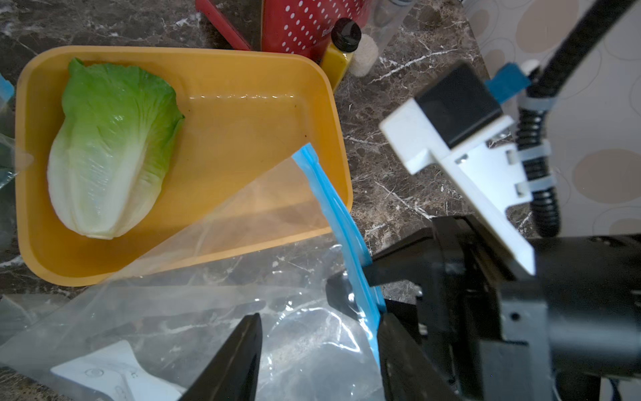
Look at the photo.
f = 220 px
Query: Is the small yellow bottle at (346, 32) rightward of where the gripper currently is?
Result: yes
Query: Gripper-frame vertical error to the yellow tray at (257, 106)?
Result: up 50 mm
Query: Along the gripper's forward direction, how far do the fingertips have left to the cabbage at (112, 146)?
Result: 166 mm
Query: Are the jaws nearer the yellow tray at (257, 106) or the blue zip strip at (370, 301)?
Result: the blue zip strip
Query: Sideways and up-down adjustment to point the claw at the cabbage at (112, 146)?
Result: left 211 mm; up 30 mm
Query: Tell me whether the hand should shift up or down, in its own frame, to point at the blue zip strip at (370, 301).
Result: down
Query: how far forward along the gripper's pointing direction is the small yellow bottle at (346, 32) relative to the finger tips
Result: 325 mm
